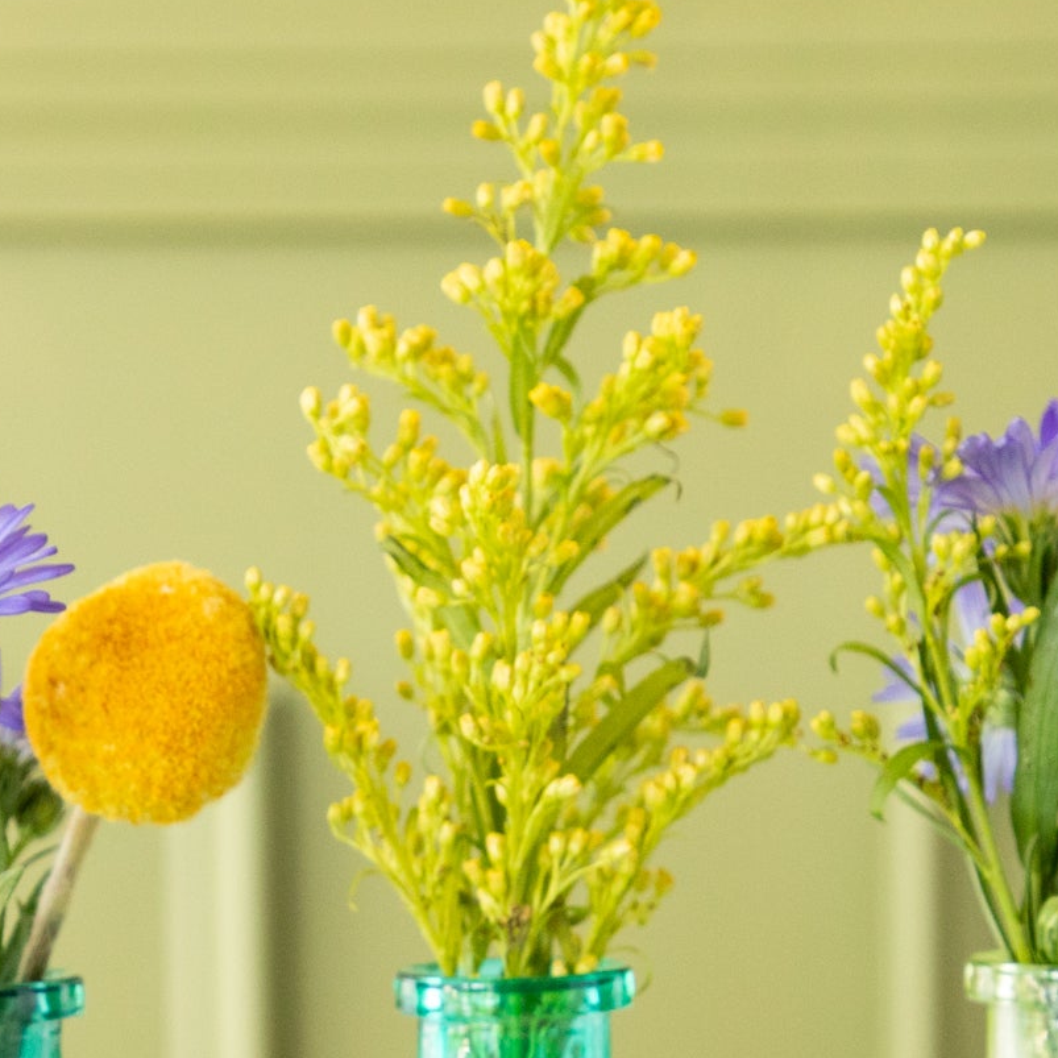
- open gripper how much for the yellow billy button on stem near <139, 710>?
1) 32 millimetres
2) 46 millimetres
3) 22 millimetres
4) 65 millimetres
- 1)
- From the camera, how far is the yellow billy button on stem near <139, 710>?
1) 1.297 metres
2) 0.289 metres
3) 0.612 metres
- 3)
